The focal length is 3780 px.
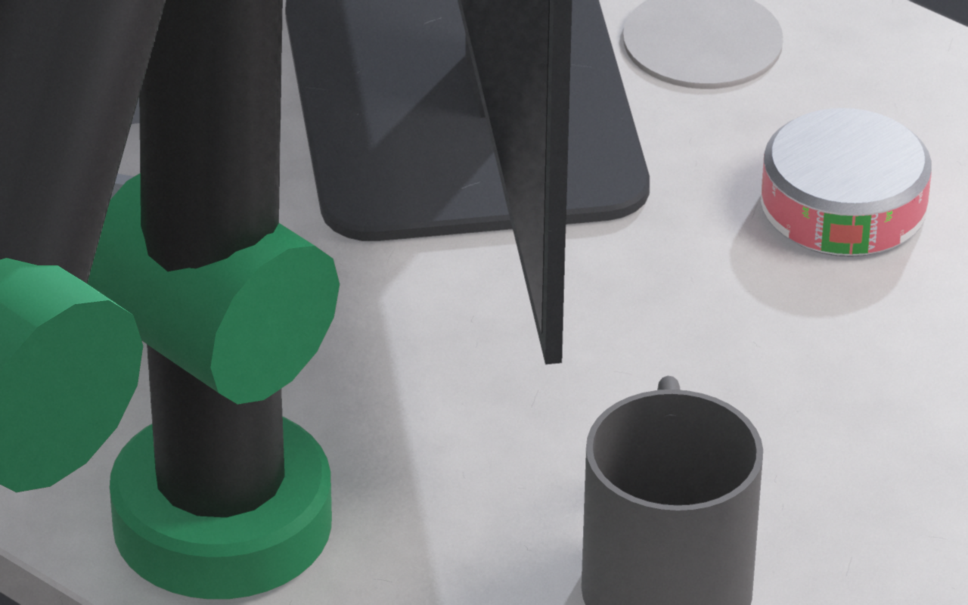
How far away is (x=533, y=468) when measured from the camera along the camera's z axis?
1.784 m

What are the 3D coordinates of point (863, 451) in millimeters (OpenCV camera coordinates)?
(180, 71, 1794)

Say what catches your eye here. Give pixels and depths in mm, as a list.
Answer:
- mug (677, 469): 1724 mm
- can (845, 182): 1892 mm

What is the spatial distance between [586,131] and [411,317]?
0.536ft

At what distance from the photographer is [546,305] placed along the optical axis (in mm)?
1707

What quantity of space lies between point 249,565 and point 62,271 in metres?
0.382

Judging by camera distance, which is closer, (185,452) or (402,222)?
(185,452)

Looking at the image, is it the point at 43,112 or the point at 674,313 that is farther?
the point at 674,313

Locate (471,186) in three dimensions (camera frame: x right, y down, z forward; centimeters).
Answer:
(-0.6, -5.9, 192.8)

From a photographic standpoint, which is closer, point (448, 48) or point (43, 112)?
point (43, 112)

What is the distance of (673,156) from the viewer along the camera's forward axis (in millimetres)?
1964

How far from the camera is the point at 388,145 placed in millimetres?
1953

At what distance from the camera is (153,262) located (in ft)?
5.327

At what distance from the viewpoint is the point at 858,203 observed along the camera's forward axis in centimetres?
188.0

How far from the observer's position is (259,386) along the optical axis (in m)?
1.644

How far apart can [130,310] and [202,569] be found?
13.5 centimetres

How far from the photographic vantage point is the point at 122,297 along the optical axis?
1637 millimetres

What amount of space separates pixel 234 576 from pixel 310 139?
331 mm
